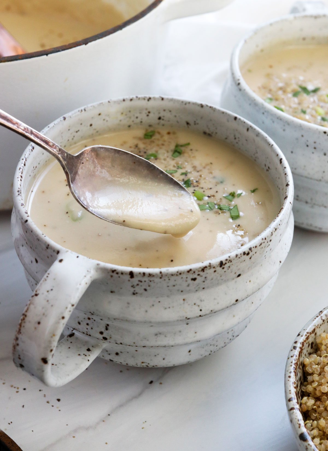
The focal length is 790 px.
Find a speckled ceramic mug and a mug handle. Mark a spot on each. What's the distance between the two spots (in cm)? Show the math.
Speckled ceramic mug: at (140, 293), depth ≈ 31.5 cm
Mug handle: at (53, 322), depth ≈ 29.2 cm
Offset in the image plane ≈ 3.3 cm
Depth offset = 31.5 − 29.2 = 2.3 cm
Straight-line distance = √(offset in the image plane² + depth offset²) = √(3.3² + 2.3²) = 4.0 cm
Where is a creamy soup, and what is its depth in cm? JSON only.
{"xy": [191, 165], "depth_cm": 40.5}
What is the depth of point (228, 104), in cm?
44.8
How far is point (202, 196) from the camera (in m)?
0.38
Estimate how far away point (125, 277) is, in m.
0.31
